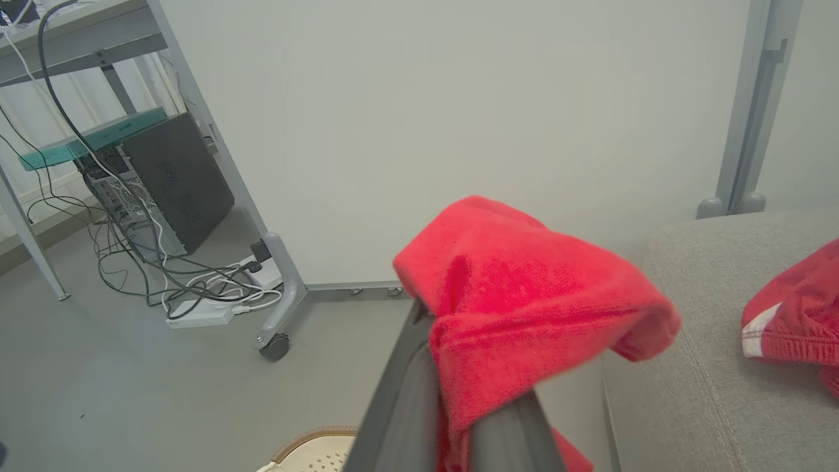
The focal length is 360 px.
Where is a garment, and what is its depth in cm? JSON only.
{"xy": [834, 315], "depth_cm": 21.8}
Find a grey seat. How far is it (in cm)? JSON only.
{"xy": [716, 411], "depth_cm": 26.1}
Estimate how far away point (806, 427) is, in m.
0.22
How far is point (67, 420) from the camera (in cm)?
80.3
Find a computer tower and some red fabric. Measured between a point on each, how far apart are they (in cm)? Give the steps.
Computer tower: pixel (160, 159), depth ≈ 137.9 cm
Red fabric: pixel (535, 298), depth ≈ 7.1 cm
Difference in the image plane ≈ 119.0 cm
Depth difference = 137.9 - 7.1 = 130.8 cm
Straight-line distance = √(difference in the image plane² + depth difference²) = √(119.0² + 130.8²) = 176.8 cm
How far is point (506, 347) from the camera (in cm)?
6.5
